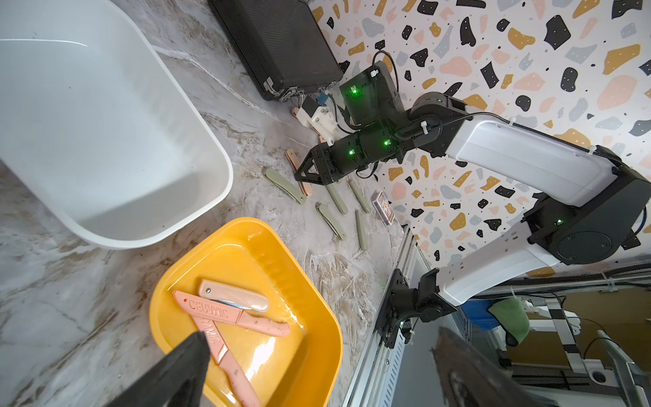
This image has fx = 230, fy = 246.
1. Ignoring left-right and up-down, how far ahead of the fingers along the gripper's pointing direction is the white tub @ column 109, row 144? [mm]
197 mm
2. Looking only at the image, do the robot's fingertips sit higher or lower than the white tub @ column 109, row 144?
lower
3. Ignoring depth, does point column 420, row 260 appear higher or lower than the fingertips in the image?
higher
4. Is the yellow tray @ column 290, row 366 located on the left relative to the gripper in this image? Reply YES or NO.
YES
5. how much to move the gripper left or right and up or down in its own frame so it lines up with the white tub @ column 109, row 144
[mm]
left by 237 mm, up by 36 mm
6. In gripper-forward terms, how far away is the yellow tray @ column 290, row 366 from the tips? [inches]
5.4 in
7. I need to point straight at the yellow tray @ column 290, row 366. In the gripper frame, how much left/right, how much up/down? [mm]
left by 45 mm, down by 245 mm
